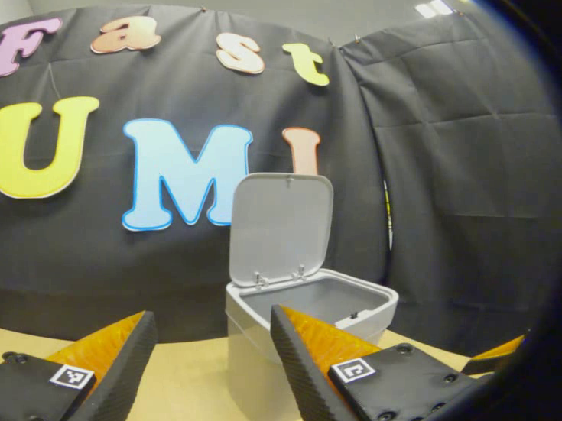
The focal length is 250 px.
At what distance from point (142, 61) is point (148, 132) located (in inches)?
12.81

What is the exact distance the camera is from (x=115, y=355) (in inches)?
2.66

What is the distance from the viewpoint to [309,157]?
953 mm

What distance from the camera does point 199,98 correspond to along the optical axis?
0.69 metres

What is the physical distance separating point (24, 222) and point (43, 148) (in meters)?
0.24

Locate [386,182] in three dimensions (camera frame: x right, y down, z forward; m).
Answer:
(0.538, -0.146, 1.139)

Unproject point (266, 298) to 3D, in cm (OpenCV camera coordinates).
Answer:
(-1.7, 17.1, 39.8)

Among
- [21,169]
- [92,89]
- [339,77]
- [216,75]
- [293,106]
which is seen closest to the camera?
[21,169]

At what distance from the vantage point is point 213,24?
2.329 ft

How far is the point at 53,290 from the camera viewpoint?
38.6 centimetres

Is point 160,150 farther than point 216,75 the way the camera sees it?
No

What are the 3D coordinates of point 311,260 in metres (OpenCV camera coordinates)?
(0.066, 0.113, 0.491)

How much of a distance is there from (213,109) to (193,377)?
2.855 ft

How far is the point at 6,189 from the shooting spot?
12.40 inches

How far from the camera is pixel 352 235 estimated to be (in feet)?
3.47

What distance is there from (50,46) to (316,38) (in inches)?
52.26

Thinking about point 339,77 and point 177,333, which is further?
point 339,77

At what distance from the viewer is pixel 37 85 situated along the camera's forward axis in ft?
1.18

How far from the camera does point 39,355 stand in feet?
0.88

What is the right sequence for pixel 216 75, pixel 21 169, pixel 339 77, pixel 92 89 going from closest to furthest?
1. pixel 21 169
2. pixel 92 89
3. pixel 216 75
4. pixel 339 77

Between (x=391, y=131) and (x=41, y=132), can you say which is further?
(x=391, y=131)

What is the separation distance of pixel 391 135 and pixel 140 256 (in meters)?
1.27

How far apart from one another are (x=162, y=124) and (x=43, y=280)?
59.9cm
